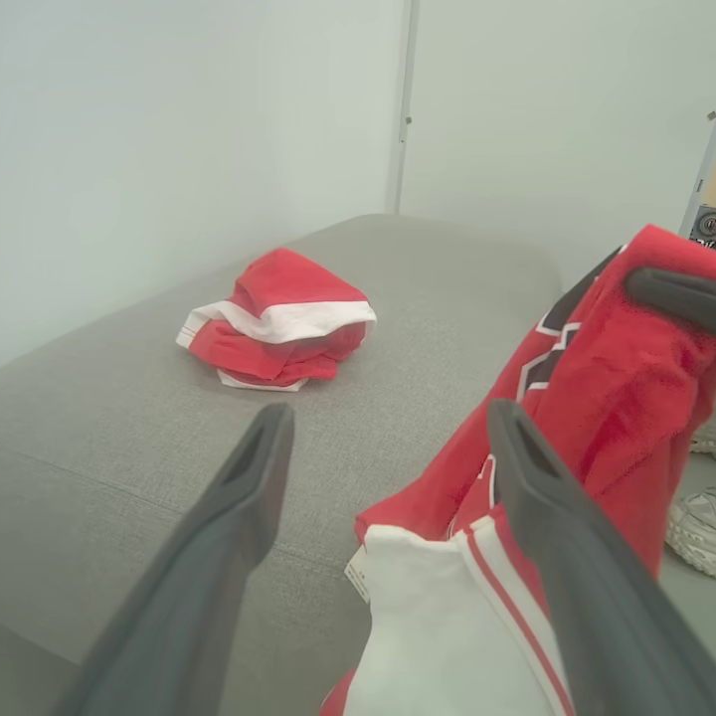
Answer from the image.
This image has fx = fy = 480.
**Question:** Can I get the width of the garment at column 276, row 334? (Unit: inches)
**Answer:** 4.8 inches.

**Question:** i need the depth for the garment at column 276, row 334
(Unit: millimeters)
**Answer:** 397 millimeters.

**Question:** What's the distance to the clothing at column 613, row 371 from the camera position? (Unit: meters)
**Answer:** 0.166 meters.

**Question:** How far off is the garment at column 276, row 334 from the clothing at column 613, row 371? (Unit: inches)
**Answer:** 11.5 inches.

